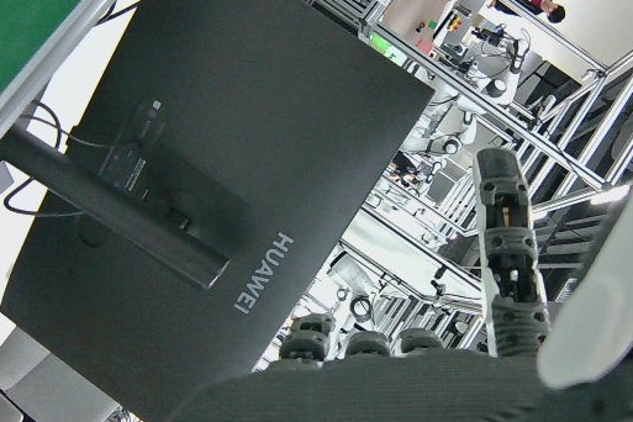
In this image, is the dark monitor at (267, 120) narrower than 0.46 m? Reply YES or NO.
YES
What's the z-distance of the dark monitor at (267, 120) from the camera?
about 604 mm
